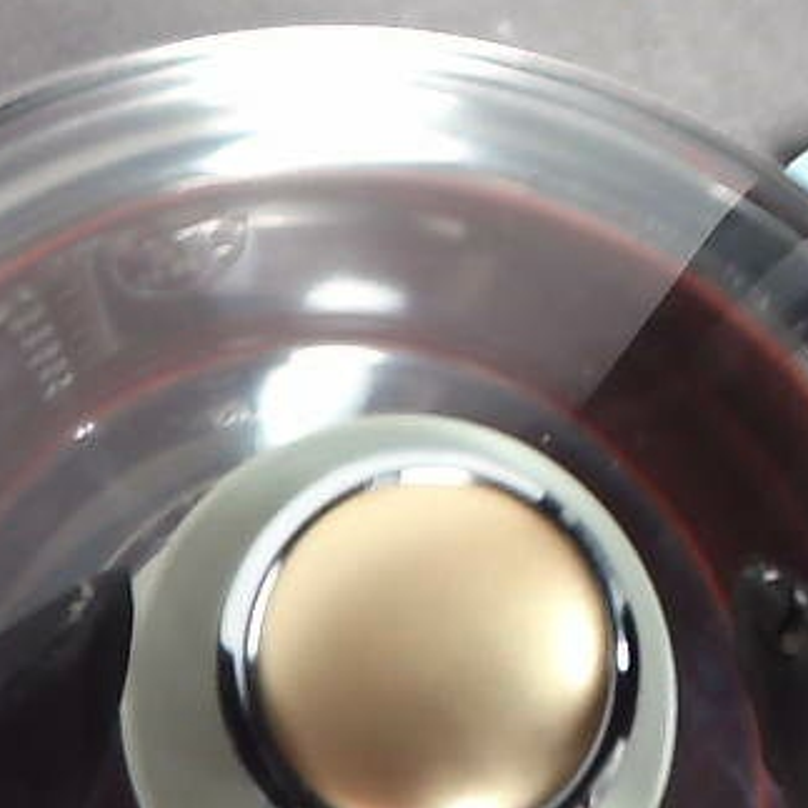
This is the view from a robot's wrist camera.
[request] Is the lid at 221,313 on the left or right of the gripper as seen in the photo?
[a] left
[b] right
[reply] [a] left
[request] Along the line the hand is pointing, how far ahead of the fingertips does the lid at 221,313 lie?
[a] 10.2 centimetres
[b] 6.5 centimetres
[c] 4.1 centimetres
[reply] [a] 10.2 centimetres
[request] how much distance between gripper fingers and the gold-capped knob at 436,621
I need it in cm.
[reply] 0.5 centimetres
